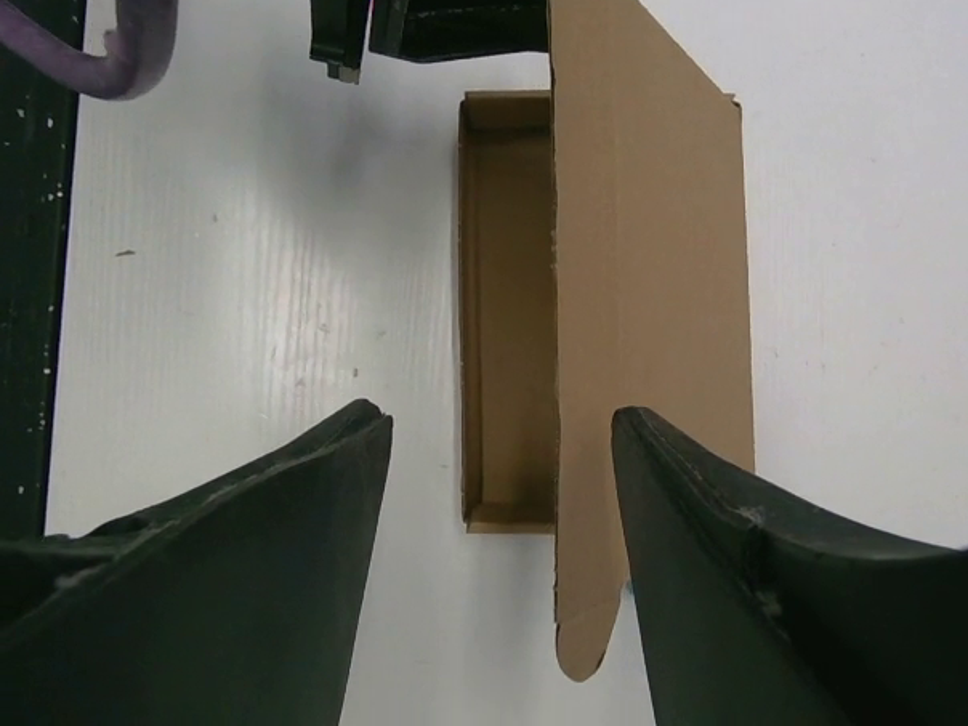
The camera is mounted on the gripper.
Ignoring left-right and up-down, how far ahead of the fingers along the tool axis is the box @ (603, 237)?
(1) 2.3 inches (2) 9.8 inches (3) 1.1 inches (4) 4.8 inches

(1) 2.3 inches

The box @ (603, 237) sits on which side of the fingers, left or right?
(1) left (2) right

(2) right

